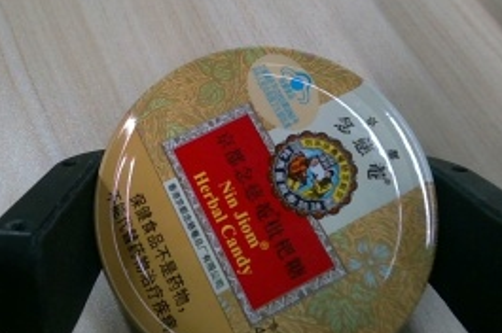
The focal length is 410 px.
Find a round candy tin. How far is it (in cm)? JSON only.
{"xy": [268, 212], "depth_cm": 7.2}
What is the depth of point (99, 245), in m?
0.07
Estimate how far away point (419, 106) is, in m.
0.12
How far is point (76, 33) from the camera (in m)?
0.13
